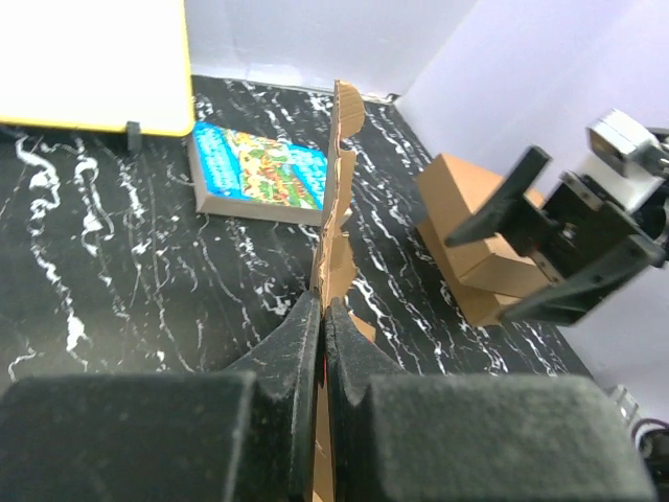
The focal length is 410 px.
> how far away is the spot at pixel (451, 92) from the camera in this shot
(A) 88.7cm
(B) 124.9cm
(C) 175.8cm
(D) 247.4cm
(A) 88.7cm
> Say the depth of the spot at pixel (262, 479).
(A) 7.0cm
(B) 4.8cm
(B) 4.8cm
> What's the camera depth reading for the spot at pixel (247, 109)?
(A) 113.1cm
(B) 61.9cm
(B) 61.9cm
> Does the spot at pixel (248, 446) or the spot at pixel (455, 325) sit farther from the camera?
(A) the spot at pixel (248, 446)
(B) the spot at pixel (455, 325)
(B) the spot at pixel (455, 325)
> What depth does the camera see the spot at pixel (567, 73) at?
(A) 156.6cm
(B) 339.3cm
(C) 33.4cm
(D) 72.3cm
(D) 72.3cm
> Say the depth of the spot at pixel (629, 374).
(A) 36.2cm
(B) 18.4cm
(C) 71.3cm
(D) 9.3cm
(C) 71.3cm
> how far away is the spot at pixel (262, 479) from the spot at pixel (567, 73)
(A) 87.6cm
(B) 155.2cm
(A) 87.6cm
